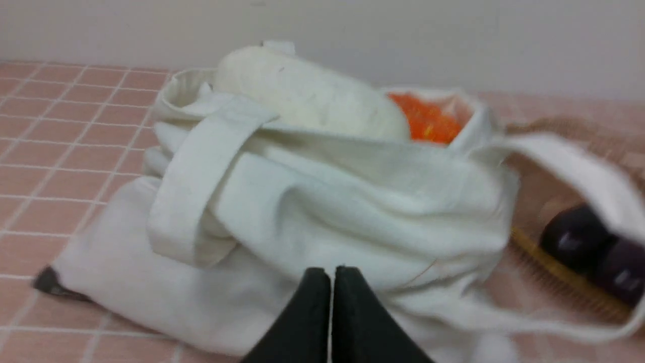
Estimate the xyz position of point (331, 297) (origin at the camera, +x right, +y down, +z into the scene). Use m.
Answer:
(0.002, 0.026, 0.107)

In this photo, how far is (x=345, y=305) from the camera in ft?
0.314

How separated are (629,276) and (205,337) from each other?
0.334 meters

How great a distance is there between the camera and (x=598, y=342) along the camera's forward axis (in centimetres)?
37.0

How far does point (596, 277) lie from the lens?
0.389 meters

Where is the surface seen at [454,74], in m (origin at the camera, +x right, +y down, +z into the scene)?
(0.181, -0.157, 0.636)

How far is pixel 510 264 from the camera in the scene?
1.375 ft

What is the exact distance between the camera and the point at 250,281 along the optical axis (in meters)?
0.288

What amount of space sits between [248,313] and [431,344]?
0.123 metres

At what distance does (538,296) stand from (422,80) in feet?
1.145

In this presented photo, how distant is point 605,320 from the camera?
1.257 feet

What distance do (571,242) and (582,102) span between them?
1.165ft

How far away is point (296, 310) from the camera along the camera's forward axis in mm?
91

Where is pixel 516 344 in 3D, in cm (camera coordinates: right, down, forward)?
(14.5, 11.9, 34.6)

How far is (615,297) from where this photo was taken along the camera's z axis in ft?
1.238

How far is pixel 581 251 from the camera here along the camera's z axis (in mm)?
394
